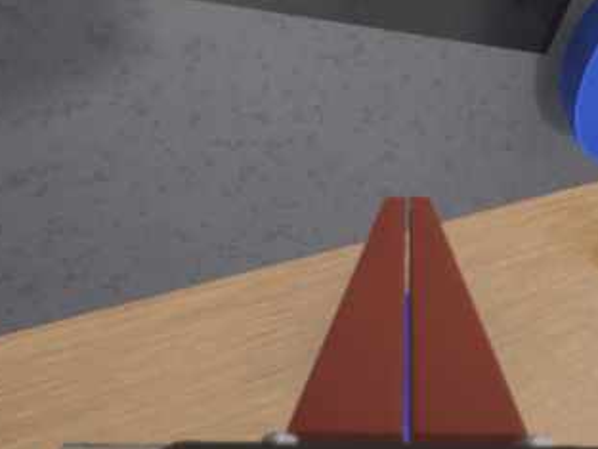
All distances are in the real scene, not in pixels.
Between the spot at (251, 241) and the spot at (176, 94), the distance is 5.1 inches.
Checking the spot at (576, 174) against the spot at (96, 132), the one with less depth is the spot at (96, 132).
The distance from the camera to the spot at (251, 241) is 16.1 inches.
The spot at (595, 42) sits 12.5 inches from the camera.
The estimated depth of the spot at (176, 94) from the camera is 12.5 inches.
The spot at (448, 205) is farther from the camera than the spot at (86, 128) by 5.5 inches.
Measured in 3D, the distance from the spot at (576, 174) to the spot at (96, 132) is 15.9 inches.
